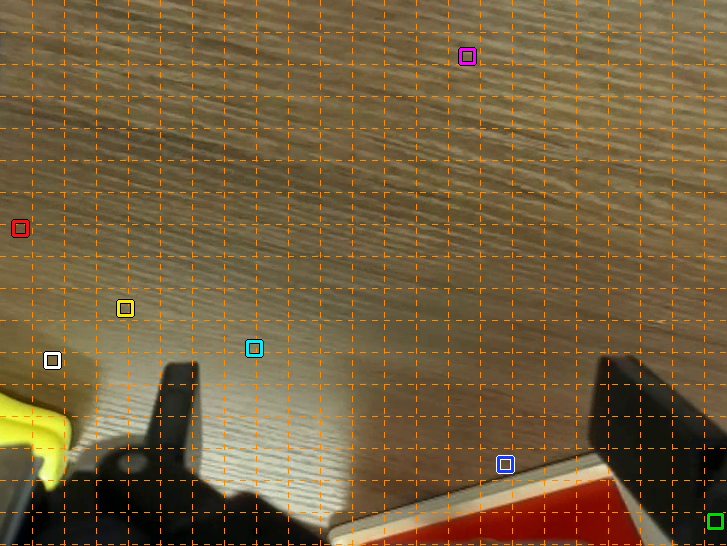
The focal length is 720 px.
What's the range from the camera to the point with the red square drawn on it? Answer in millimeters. 292
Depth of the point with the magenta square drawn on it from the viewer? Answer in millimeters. 261
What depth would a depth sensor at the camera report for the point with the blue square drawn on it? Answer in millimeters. 333
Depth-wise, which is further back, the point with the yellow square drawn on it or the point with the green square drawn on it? point with the yellow square drawn on it
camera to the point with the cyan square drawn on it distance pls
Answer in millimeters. 312
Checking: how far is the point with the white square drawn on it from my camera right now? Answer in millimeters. 318
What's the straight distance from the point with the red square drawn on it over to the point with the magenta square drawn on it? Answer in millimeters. 191
